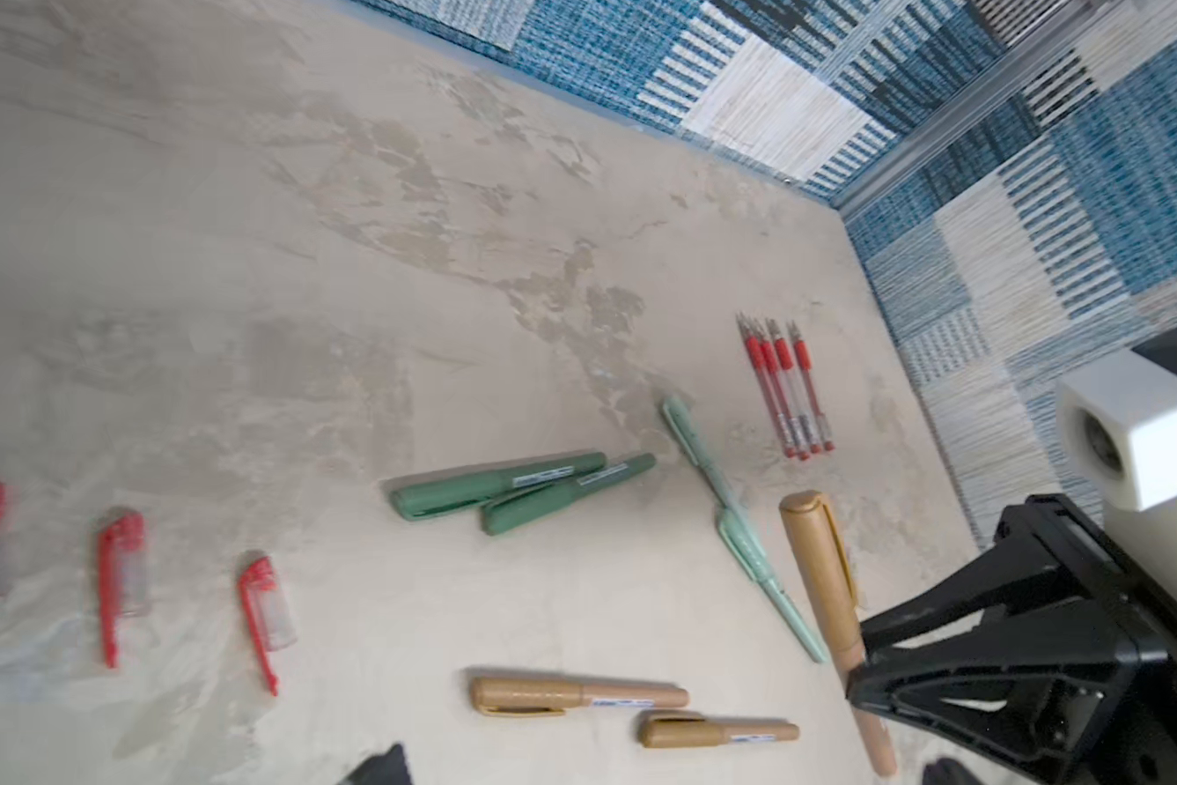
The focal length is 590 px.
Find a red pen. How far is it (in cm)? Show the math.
Pixel: (798, 344)
Opposite edges: (792, 322), (830, 450)
Apparent size = √((830 − 792)² + (450 − 322)²) = 134 px
True size ≈ 13.8 cm
Depth = focal length × true size ÷ apparent size = 590 × 13.8 ÷ 134 = 60.8 cm
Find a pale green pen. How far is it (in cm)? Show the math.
Pixel: (734, 528)
Opposite edges: (663, 400), (811, 657)
Apparent size = √((811 − 663)² + (657 − 400)²) = 297 px
True size ≈ 22.1 cm
Depth = focal length × true size ÷ apparent size = 590 × 22.1 ÷ 297 = 43.9 cm
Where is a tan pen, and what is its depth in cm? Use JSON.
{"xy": [505, 697], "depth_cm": 28.7}
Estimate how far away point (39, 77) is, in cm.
26.2
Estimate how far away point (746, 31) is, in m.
0.574
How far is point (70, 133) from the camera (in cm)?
26.2
